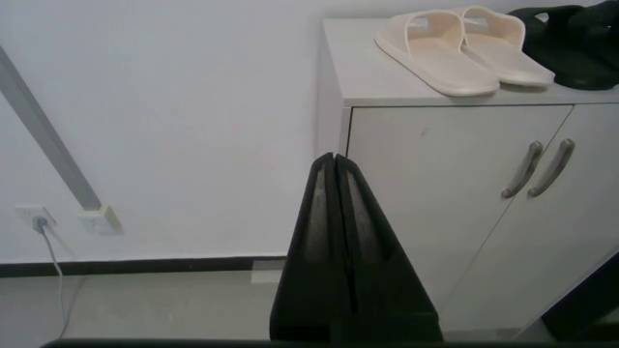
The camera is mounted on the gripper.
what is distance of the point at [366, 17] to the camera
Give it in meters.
Roughly 0.47 m from the viewpoint.

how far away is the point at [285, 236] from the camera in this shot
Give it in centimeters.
That's 78 cm.

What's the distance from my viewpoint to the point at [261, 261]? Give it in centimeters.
Maybe 85 cm.

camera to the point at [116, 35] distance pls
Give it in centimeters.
It's about 46 cm away.

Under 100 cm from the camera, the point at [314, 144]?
Yes.

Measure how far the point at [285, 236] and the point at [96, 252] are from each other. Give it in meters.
It's about 0.48 m.

